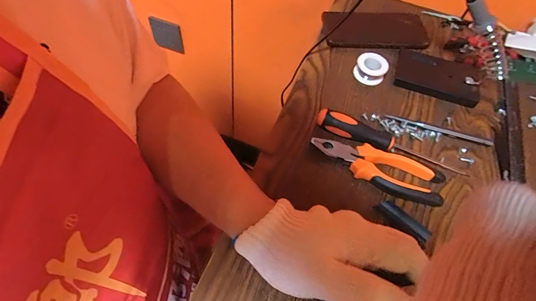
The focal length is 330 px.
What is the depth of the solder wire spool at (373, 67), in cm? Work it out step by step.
Opposite edges: (352, 69), (388, 69)
True size across the view: about 5.0 cm
Apparent size = 388 - 352 = 36 px
Depth = focal length * true size / apparent size = 330 * 5.0 / 36 = 45.8 cm
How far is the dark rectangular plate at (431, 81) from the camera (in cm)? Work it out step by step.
Opposite edges: (395, 67), (479, 91)
True size across the view: about 12.2 cm
Apparent size = sqrt((479 - 395)^2 + (91 - 67)^2) = 87 px
Depth = focal length * true size / apparent size = 330 * 12.2 / 87 = 46.3 cm
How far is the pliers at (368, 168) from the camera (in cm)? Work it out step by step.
Opposite edges: (312, 137), (442, 180)
True size across the view: about 15.7 cm
Apparent size = sqrt((442 - 312)^2 + (180 - 137)^2) = 137 px
Depth = focal length * true size / apparent size = 330 * 15.7 / 137 = 37.8 cm
